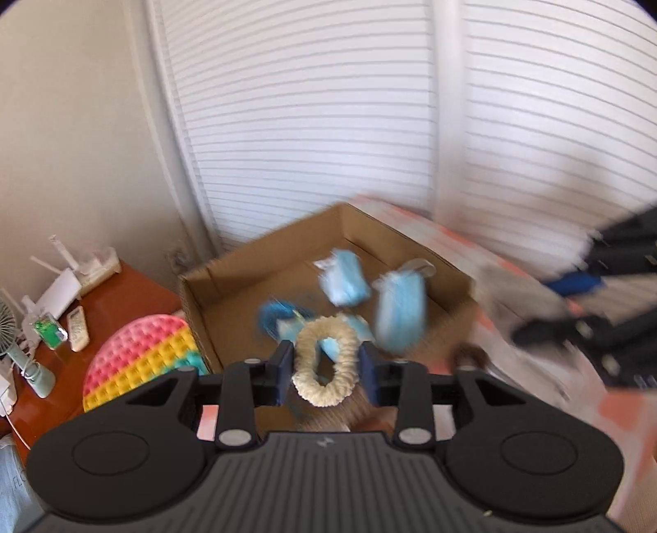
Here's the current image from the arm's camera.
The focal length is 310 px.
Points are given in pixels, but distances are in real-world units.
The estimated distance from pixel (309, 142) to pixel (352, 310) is 0.395m.
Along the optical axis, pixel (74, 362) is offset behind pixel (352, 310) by 0.057m.
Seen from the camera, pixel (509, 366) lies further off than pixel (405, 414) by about 0.195m.
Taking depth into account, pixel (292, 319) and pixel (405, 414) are 0.268m apart.
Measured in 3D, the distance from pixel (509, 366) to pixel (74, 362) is 0.682m.
